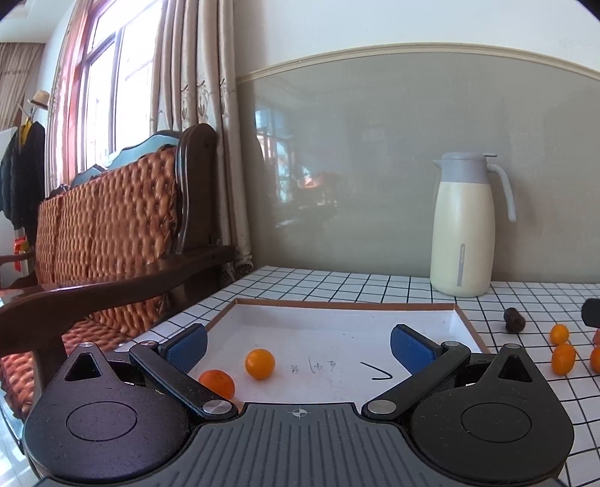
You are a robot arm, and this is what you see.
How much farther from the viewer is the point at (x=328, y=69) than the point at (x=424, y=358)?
19.6 in
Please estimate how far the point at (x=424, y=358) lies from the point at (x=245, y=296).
19.3 in
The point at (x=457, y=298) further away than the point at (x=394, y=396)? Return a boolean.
true
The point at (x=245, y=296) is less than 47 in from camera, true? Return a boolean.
true
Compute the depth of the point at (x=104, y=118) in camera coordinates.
52.9 in
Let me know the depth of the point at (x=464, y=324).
12.1 in
